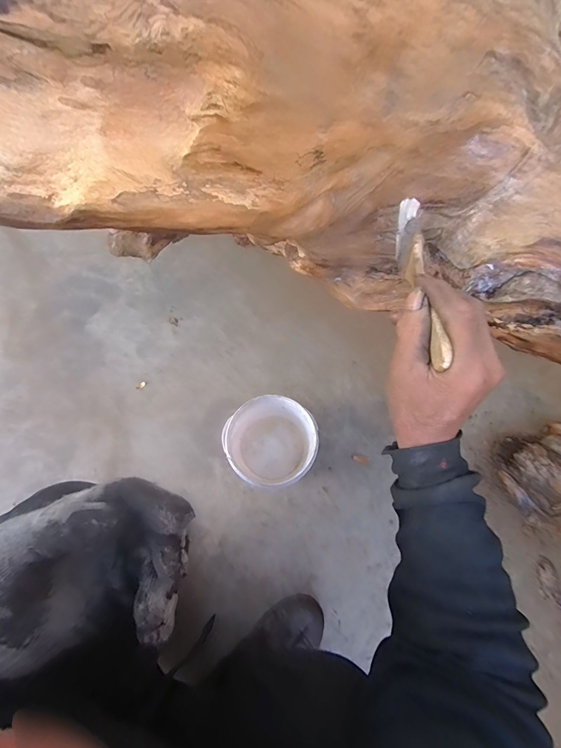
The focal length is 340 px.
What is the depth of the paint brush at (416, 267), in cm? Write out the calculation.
Edge pixels: (401, 200), (439, 372)
Actual size parallel to the image plane ≈ 14.9 cm
Apparent size = sqrt((439 - 401)^2 + (372 - 200)^2) = 176 px
Distance from the camera = focal length * actual size / apparent size = 340 * 14.9 / 176 = 28.8 cm
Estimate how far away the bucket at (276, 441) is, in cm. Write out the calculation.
Edge pixels: (221, 441), (318, 441)
Actual size parallel to the image plane ≈ 19.0 cm
Apparent size = 318 - 221 = 97 px
Distance from the camera = focal length * actual size / apparent size = 340 * 19.0 / 97 = 66.6 cm
